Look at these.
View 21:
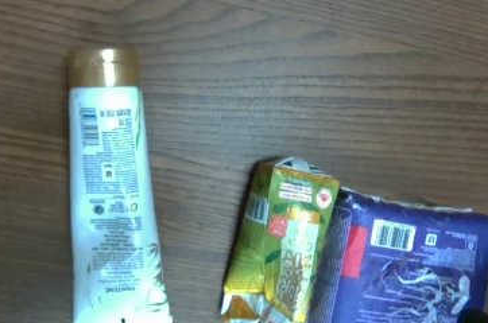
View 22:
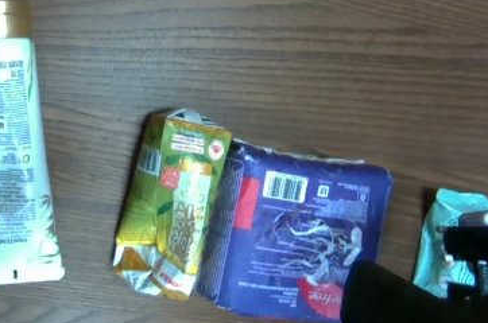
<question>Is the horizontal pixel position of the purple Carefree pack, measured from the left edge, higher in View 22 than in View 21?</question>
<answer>no</answer>
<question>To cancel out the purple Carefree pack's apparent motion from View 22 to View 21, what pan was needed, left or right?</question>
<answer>right</answer>
